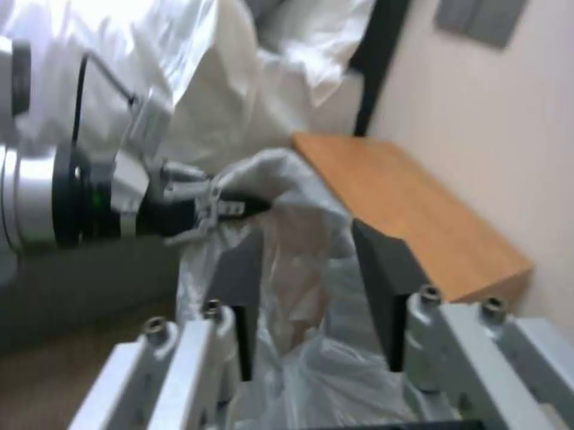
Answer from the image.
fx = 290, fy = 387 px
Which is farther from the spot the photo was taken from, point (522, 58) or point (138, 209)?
point (522, 58)

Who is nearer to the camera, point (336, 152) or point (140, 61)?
point (140, 61)

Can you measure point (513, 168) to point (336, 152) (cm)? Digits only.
34.7

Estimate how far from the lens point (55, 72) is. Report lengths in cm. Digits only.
41.7

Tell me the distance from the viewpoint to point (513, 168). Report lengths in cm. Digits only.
56.9

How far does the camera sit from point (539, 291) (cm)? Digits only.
54.5

